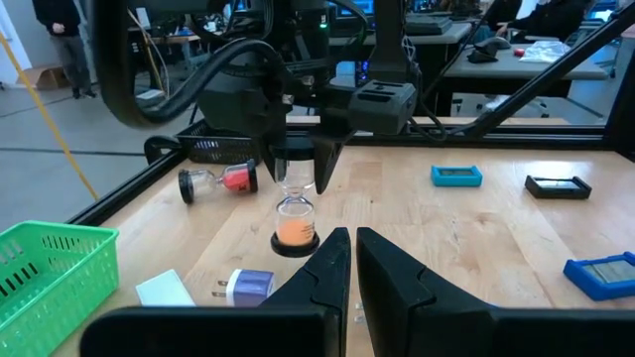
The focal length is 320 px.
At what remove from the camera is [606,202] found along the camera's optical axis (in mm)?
388

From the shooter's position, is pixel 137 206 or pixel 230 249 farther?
pixel 137 206

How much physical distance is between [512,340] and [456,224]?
1.173ft

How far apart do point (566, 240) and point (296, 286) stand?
37.5cm

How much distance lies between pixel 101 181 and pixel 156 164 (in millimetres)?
2211

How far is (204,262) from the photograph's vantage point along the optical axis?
331 mm

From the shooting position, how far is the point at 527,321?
0.03 metres

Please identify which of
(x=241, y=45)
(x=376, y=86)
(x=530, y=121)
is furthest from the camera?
(x=530, y=121)

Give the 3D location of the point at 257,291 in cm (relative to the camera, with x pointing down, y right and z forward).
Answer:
(8.8, -5.0, 25.7)

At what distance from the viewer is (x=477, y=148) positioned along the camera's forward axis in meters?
0.55

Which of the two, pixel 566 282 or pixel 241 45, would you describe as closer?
pixel 241 45

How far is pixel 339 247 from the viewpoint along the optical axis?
0.09 m

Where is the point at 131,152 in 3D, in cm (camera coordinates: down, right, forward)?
(-25.8, -163.9, 277.7)

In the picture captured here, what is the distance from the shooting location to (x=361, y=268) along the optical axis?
96 millimetres

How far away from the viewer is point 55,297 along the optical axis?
9.41 inches

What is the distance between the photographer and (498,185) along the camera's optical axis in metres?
0.44

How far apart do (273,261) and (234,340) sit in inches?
11.84

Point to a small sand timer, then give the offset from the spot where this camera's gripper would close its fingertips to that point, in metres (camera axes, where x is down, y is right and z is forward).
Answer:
[296, 218], offset (0.013, -0.031, 0.175)
